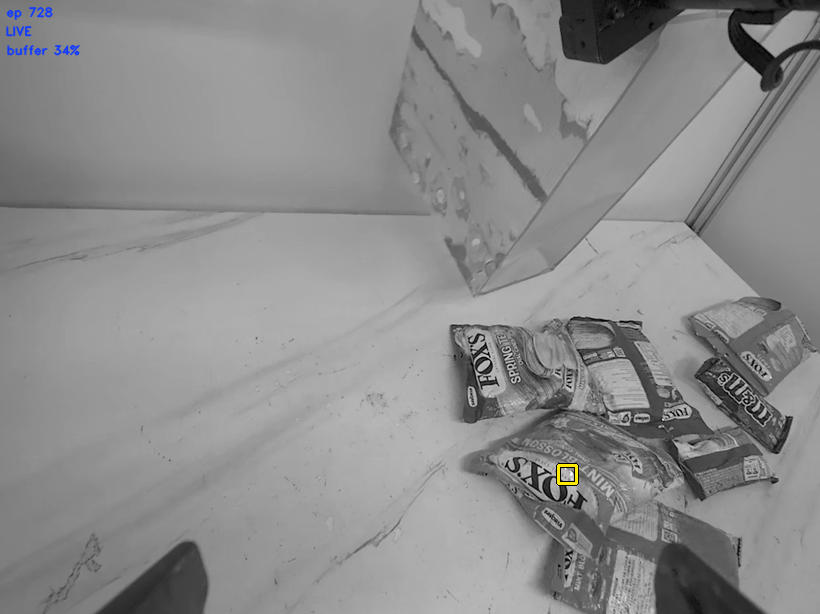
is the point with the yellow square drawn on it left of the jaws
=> No.
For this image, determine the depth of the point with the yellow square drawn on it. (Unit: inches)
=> Roughly 14.9 inches.
